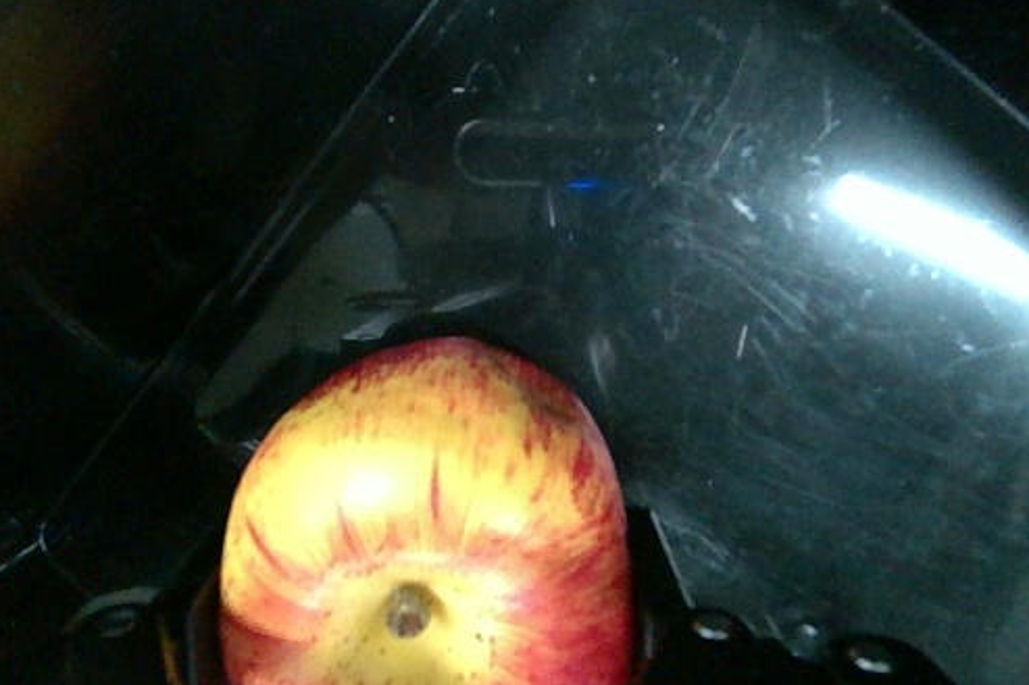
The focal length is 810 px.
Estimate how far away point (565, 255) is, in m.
0.170
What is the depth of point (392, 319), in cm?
17.7
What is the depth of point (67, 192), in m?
0.103
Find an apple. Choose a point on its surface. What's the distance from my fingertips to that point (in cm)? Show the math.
Where the fingertips would meet: at (437, 570), depth ≈ 16.4 cm
Apple: at (423, 559), depth ≈ 11.4 cm
Forward = object depth − fingertip depth = 11.4 − 16.4 = -5.0 cm
Right of the fingertips ≈ 0.1 cm
Down from the fingertips ≈ -2.1 cm
Total distance = √(forward² + right² + down²) = √((-5.0)² + 0.1² + (-2.1)²) = 5.4 cm
